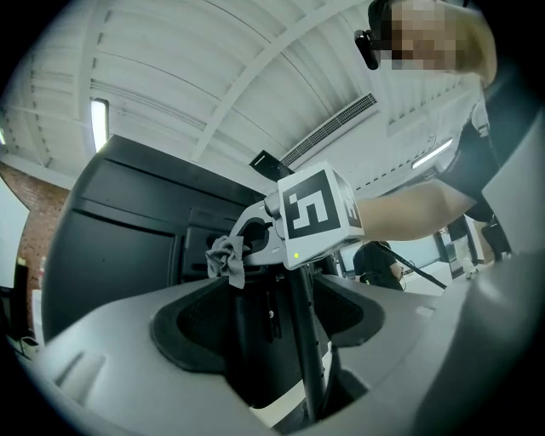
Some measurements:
(1) For this image, determine the depth of pixel x=318, y=117. Write numbers in words.
Solution: one hundred thirty-three centimetres
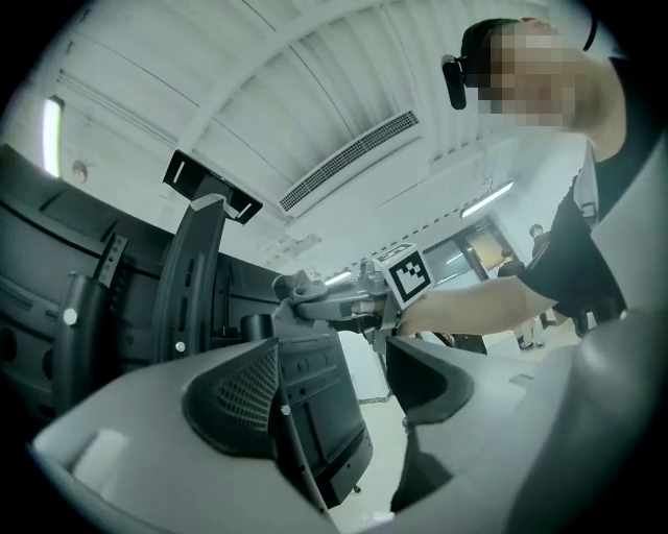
(2) For this image, determine the depth of pixel x=307, y=140. Write numbers in words.
Solution: one hundred fifteen centimetres
